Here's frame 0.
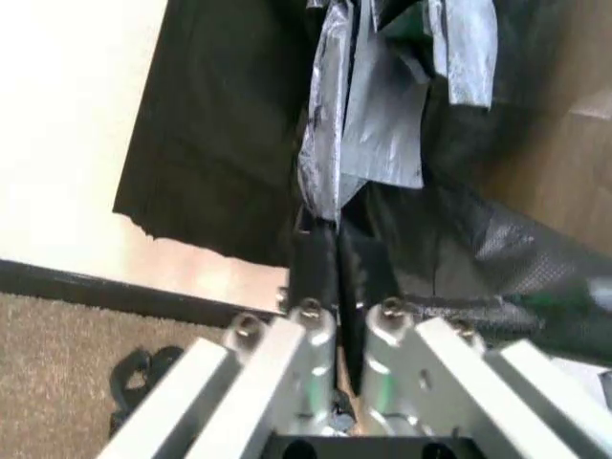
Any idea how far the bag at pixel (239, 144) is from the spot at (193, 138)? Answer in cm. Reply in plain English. It's about 3.5cm.
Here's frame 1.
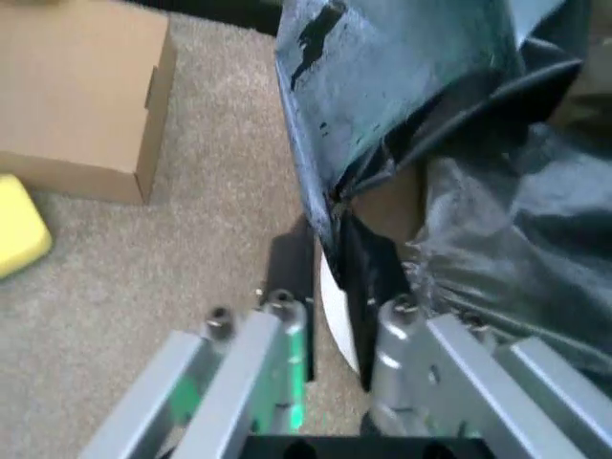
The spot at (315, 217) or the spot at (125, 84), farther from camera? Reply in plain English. The spot at (125, 84) is more distant.
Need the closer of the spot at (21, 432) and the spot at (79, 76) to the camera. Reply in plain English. The spot at (21, 432) is the nearer one.
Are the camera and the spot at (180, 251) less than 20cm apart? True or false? False
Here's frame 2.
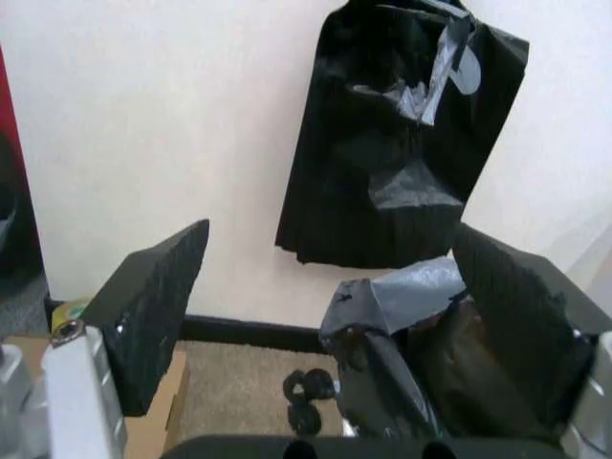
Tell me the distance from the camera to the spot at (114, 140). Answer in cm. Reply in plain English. It's about 49.8cm away.
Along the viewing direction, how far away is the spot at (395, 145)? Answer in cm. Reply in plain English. 48.0cm or so.
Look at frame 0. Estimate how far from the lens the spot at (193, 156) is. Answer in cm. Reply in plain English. The camera is 24.8cm from the spot at (193, 156).
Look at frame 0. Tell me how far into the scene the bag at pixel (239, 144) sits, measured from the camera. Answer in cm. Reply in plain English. The camera is 25.0cm from the bag at pixel (239, 144).
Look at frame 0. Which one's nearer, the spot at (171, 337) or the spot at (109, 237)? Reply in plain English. That would be the spot at (109, 237).
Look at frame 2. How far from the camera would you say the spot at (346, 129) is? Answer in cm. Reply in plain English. Its depth is about 45.6cm.
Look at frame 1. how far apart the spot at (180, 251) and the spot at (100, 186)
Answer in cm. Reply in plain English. I get 9.9cm.
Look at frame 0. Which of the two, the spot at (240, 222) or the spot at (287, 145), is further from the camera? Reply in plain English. Farther: the spot at (240, 222)
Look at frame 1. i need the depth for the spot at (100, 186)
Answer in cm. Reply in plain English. Somewhere near 34.0cm.
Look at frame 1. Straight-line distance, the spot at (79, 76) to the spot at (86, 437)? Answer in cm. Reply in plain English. Best guess: 28.5cm.
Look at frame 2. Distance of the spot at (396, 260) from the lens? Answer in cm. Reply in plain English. 57.4cm from the camera.
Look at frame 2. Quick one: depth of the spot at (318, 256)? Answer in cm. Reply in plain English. Looks like 55.3cm.
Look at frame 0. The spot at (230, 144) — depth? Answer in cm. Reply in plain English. That's 24.8cm.
